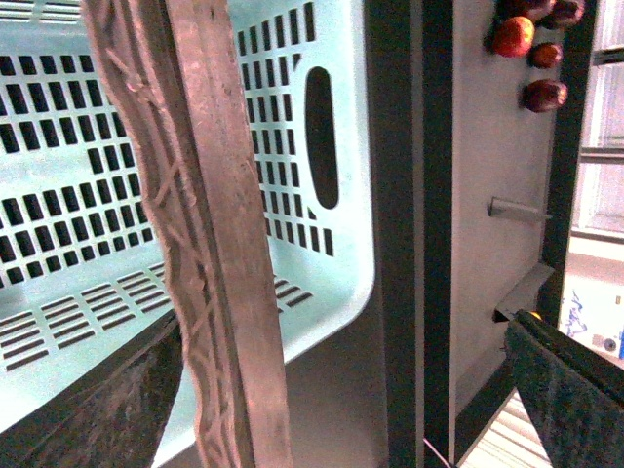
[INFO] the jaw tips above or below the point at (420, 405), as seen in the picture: Above.
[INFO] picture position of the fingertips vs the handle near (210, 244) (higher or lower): Lower.
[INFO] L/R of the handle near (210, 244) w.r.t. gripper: Left.
